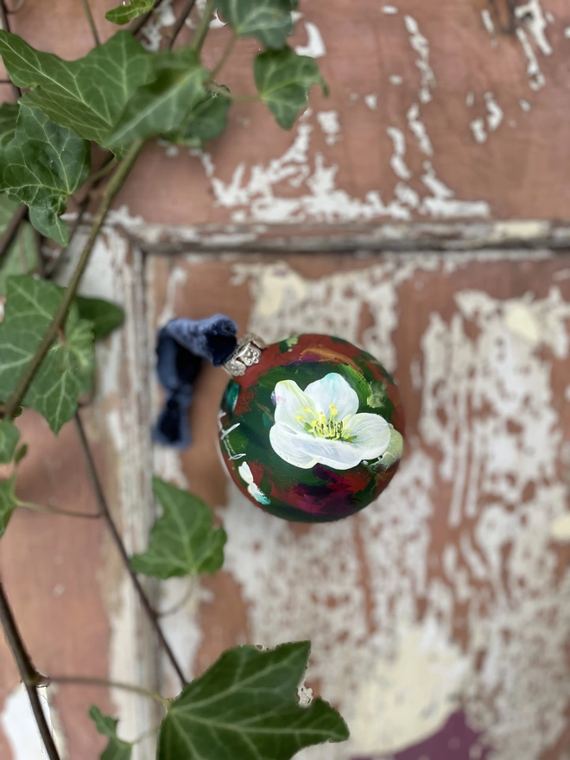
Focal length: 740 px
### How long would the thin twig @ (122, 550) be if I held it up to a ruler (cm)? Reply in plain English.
Taking its longest dimension, the thin twig @ (122, 550) measures about 11.6cm.

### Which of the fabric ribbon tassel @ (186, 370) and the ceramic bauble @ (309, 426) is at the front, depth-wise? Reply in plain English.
Between the fabric ribbon tassel @ (186, 370) and the ceramic bauble @ (309, 426), the one that comes first in depth is the ceramic bauble.

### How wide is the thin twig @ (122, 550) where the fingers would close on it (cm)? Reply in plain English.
The physical width of the thin twig @ (122, 550) comes out to 0.3cm.

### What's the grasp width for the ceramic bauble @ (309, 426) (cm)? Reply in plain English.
Side to side, the width of the ceramic bauble @ (309, 426) is about 6.8cm.

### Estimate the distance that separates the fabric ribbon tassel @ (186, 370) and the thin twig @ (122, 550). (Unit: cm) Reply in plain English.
The actual distance between the fabric ribbon tassel @ (186, 370) and the thin twig @ (122, 550) is close to 7.7cm.

